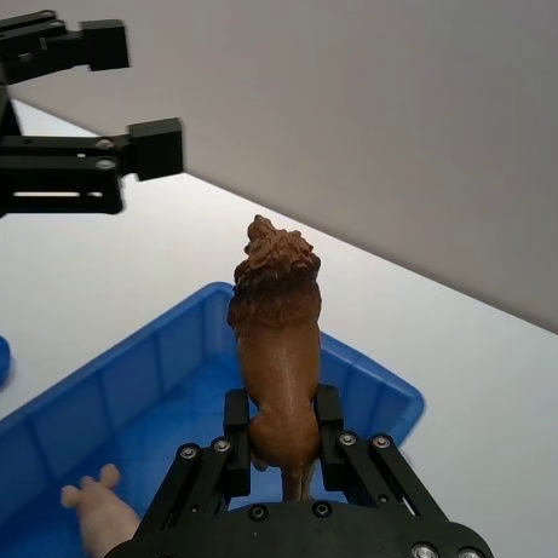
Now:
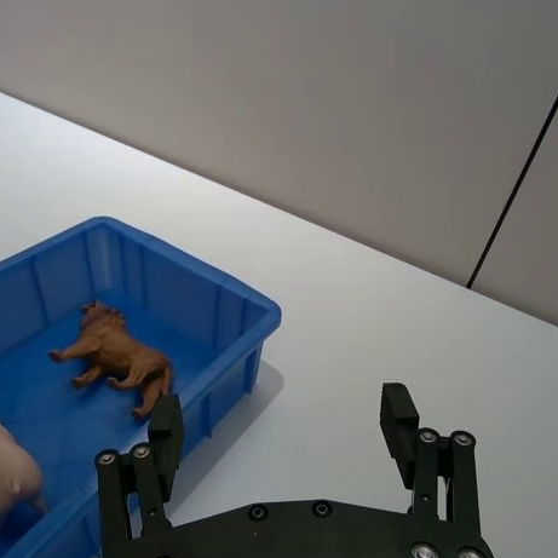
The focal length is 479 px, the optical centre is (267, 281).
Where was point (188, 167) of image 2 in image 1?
[280, 210]
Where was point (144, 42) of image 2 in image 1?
[241, 86]
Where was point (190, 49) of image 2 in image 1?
[291, 93]
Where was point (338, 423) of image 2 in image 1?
[479, 519]
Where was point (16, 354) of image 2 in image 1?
[135, 427]
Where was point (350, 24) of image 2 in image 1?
[475, 72]
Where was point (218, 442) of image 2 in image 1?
hidden
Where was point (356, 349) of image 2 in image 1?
[485, 426]
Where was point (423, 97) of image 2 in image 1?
[556, 149]
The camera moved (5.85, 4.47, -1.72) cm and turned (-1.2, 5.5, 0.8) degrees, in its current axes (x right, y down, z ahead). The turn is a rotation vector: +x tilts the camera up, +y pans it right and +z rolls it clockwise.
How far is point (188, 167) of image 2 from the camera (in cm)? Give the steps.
In image 1: (280, 210)
Lens distortion: small
Corrected for the turn = (280, 210) rotated by (1.2, -5.5, -0.8) degrees = (233, 200)
Disparity in x = 233 - 188 = 45 px
Pixels from centre = 233 - 267 = -34 px
Depth = (focal length * move right - pixels from centre * move ahead) / disparity = (479 * 5.85 - (-34) * (-1.72)) / 45 = (2802.15 - 58.48) / 45 = 2743.67 / 45 = 61.0 cm
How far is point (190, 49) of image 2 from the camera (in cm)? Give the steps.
In image 1: (291, 93)
Lens distortion: small
Corrected for the turn = (291, 93) rotated by (1.2, -5.5, -0.8) degrees = (242, 81)
Disparity in x = 242 - 190 = 52 px
Pixels from centre = 242 - 267 = -25 px
Depth = (focal length * move right - pixels from centre * move ahead) / disparity = (479 * 5.85 - (-25) * (-1.72)) / 52 = (2802.15 - 43) / 52 = 2759.15 / 52 = 53.1 cm
